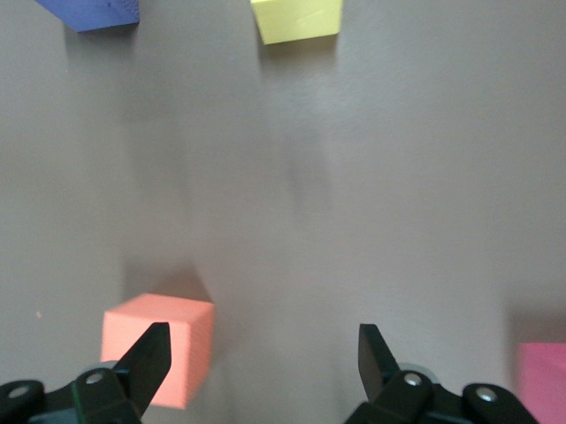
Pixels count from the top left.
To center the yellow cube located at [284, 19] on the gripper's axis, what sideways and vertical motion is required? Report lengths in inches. right by 0.4 inches / up by 7.8 inches
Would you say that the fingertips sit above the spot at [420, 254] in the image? no
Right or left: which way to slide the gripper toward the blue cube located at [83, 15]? left
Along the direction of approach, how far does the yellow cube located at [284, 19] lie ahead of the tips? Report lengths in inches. 4.2 inches
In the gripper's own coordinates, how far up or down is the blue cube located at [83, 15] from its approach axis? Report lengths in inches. up by 8.5 inches
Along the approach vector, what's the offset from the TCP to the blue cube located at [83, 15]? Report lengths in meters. 0.134 meters
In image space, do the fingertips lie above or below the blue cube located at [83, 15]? below
